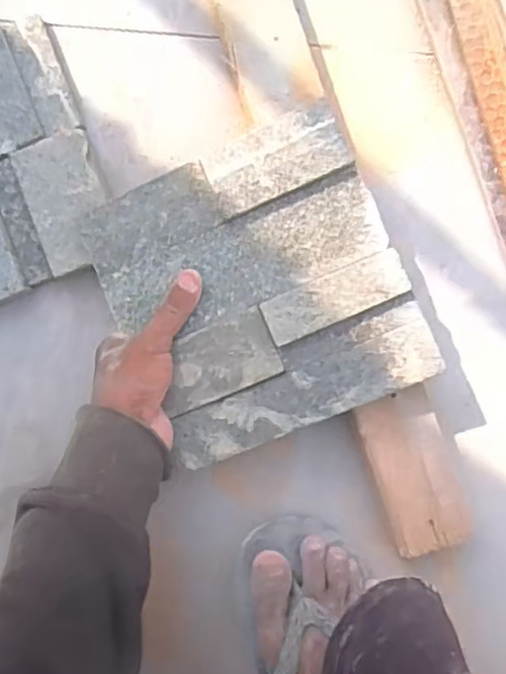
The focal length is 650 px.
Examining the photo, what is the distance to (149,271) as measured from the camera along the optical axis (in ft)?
1.501

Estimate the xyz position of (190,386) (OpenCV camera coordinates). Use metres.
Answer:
(-0.043, 0.034, 0.452)

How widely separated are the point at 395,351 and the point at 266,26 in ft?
0.836

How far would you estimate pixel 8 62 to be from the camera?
0.491 m

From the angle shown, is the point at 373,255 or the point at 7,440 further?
the point at 7,440

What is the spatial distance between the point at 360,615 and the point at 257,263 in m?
0.229

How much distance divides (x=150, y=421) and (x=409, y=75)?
1.086ft

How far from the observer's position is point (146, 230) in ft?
1.501

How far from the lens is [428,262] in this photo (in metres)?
0.504

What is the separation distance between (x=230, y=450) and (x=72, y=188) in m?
0.226

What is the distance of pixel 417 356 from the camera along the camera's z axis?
17.19 inches

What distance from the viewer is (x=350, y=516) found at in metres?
0.510

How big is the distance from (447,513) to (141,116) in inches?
14.94

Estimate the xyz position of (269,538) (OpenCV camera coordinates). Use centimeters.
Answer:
(1.2, 14.5, 46.9)

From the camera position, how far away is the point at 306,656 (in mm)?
446

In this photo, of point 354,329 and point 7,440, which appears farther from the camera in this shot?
point 7,440

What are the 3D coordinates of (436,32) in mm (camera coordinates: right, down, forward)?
(140, -232, 497)

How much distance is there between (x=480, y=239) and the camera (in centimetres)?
49.5

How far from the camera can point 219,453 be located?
1.496 ft

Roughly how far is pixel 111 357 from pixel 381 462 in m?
0.206
